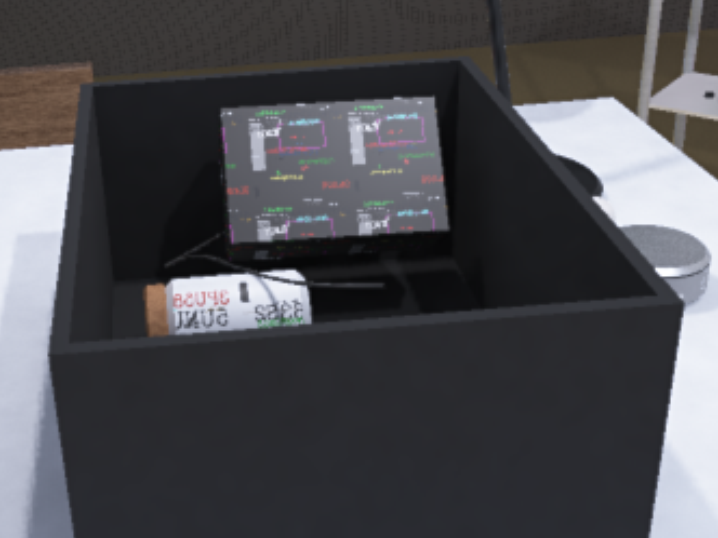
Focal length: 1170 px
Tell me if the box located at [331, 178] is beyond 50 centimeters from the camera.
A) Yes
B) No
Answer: A
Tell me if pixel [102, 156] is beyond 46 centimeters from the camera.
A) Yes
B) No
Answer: A
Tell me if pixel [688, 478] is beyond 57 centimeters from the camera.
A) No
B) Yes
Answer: B
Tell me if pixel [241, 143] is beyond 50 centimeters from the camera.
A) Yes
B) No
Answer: A
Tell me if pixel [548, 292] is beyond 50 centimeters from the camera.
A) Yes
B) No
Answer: A
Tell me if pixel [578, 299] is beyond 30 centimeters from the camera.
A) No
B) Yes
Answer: B
